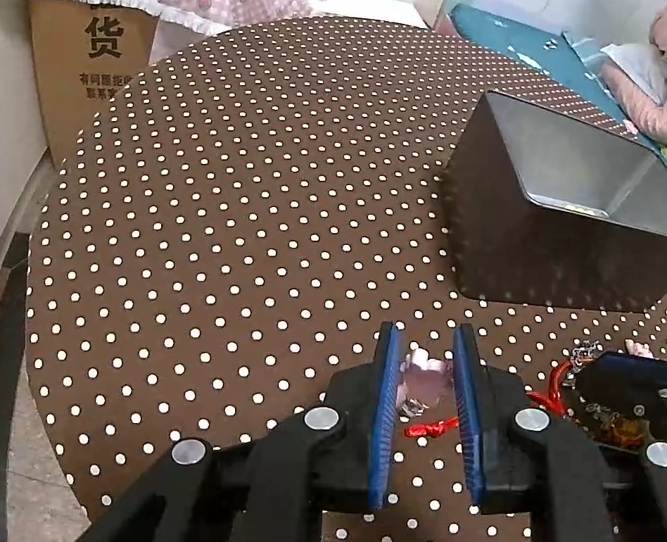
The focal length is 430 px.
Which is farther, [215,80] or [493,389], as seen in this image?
[215,80]

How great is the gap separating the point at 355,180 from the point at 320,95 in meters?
0.091

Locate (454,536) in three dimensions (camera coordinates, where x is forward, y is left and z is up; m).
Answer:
(0.139, -0.040, -0.103)

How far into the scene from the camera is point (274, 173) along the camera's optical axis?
0.238 meters

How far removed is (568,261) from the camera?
185 mm

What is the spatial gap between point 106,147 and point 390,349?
20.9 cm

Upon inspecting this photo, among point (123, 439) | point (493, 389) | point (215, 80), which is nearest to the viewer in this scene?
point (493, 389)

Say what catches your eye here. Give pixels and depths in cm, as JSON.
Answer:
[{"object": "small pink charm", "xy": [428, 384], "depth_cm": 12.2}]

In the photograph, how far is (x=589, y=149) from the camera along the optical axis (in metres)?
0.236

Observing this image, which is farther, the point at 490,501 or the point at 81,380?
the point at 81,380

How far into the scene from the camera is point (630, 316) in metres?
0.224

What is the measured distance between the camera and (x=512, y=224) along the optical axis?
169mm

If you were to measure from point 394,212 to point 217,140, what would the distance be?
0.114m

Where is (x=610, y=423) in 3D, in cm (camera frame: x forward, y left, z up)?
(17.4, -13.3, -8.1)

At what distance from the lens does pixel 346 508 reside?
0.072 metres

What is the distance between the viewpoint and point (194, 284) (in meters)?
0.186

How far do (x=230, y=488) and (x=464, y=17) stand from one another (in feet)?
5.280

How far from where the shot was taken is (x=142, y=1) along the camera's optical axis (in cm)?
69.7
